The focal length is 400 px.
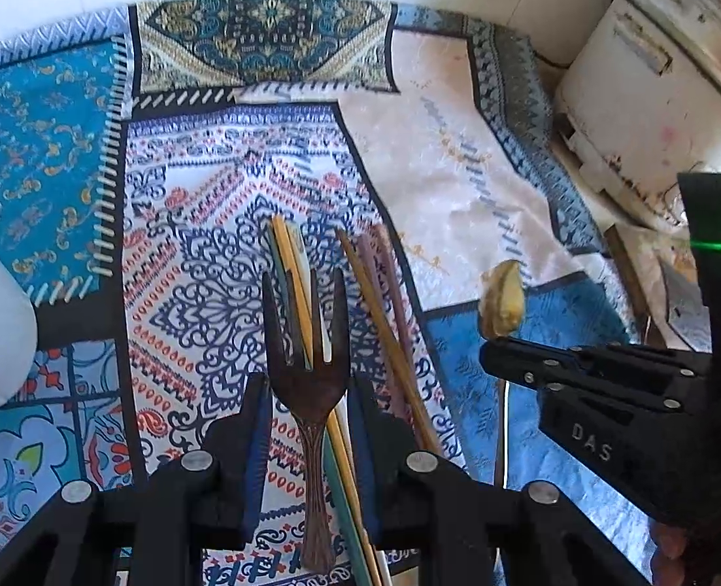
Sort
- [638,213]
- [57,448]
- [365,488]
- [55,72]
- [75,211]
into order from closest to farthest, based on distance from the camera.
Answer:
[365,488] < [57,448] < [75,211] < [55,72] < [638,213]

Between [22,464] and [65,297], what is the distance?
9.8 cm

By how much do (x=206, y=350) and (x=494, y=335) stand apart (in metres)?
0.153

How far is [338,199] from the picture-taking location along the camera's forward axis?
26.6cm

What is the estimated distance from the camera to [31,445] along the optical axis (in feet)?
0.465

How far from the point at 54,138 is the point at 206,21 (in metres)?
0.163

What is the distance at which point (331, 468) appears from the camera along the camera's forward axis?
0.624 feet

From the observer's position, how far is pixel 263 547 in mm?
163

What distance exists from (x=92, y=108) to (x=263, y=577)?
34.5cm

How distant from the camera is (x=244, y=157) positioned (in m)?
0.261

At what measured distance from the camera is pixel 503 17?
1.190ft

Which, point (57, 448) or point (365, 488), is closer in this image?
point (365, 488)

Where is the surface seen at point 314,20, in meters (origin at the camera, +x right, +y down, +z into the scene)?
(-0.035, -0.248, 0.305)

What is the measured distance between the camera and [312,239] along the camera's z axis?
0.248 metres

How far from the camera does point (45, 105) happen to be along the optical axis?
0.763 feet

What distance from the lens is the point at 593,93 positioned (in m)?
0.349

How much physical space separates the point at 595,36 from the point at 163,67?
1.518 feet

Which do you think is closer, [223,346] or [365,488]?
[365,488]

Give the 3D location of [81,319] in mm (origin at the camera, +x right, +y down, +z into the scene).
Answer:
(-151, 15, 181)

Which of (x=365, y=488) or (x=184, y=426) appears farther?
(x=184, y=426)

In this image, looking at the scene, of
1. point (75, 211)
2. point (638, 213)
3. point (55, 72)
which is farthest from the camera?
point (638, 213)

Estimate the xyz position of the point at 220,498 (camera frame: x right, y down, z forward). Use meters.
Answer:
(-0.027, 0.041, 0.069)

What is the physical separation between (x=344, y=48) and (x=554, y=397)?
0.355 meters
